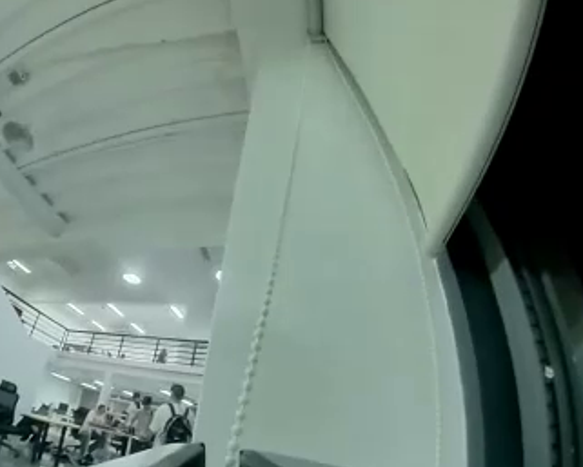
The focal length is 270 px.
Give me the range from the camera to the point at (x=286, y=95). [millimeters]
587 millimetres

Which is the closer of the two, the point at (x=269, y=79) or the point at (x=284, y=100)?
The point at (x=284, y=100)

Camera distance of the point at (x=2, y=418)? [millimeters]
1807 millimetres

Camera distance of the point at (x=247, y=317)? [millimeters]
259 millimetres

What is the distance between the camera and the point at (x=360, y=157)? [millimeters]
419 millimetres

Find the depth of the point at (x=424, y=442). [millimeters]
178 millimetres

